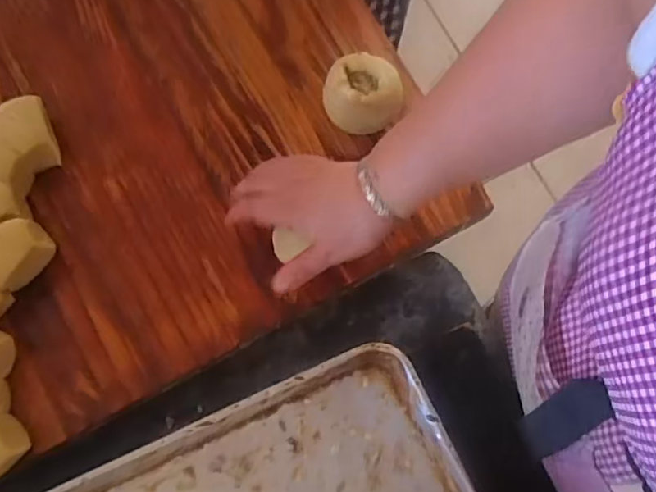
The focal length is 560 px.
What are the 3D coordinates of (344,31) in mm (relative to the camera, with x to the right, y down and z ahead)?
(20, -225, 627)

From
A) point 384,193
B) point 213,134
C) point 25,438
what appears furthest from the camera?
point 213,134

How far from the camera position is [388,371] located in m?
0.54

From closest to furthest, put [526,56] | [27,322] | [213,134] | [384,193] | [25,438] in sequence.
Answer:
[526,56] → [384,193] → [25,438] → [27,322] → [213,134]

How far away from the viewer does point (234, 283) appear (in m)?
0.53

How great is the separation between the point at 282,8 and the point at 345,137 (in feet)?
0.51

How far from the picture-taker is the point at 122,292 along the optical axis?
0.53 meters

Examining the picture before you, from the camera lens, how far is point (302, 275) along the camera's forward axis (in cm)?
47.1

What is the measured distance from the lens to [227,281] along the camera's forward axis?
53.4 cm

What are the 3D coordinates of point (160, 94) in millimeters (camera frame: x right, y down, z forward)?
(-169, -150, 606)

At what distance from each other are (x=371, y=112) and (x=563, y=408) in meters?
0.33

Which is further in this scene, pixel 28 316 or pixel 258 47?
pixel 258 47

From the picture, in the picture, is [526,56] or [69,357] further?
[69,357]

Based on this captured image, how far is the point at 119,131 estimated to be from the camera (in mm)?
590

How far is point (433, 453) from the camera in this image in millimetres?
516

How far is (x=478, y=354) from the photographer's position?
0.56m

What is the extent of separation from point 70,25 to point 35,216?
0.21 m

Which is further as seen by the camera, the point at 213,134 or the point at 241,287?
the point at 213,134

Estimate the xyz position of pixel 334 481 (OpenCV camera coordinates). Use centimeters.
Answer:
(0.6, 22.7, 51.1)

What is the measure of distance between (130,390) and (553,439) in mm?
358

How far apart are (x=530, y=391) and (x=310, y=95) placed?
1.220ft

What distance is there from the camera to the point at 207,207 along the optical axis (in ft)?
1.83

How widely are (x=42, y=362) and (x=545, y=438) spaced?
438mm
